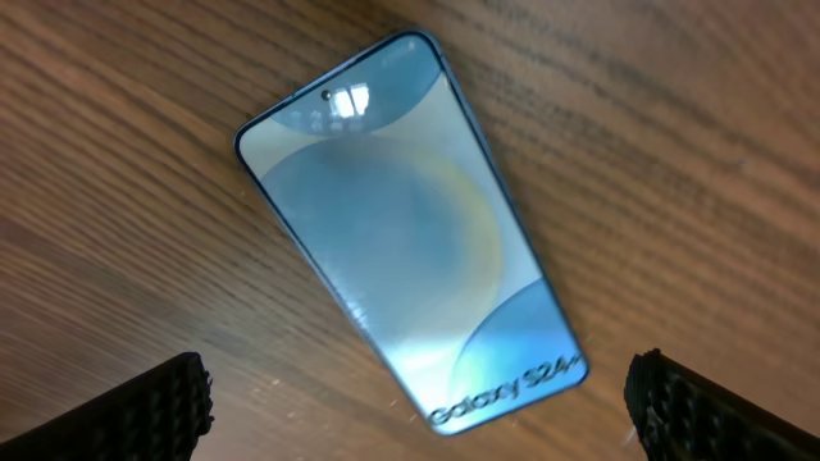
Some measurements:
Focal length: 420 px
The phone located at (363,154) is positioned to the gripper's left.
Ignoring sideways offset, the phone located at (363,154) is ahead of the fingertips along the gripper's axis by 6.4 centimetres.
